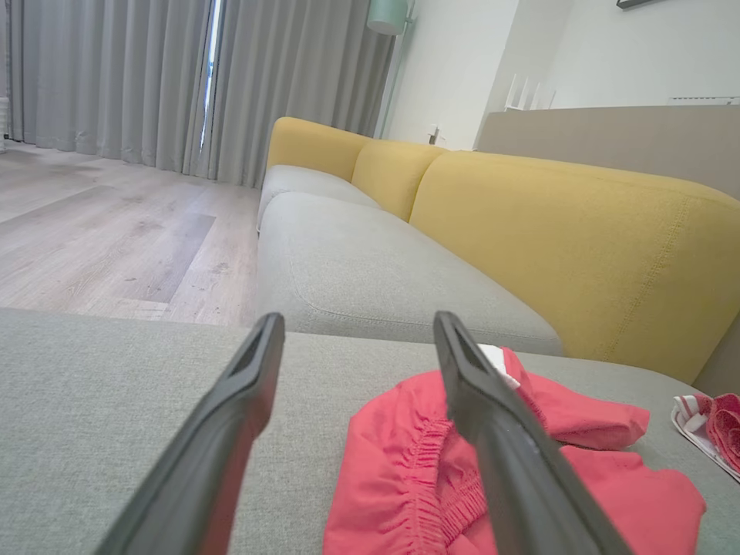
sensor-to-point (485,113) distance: 1.85 meters.
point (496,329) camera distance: 0.68 meters.
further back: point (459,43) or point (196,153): Point (196,153).
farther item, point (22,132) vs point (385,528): Point (22,132).
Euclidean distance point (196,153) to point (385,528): 3.59 meters.
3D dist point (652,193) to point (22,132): 3.96 meters.
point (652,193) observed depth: 0.72 meters.
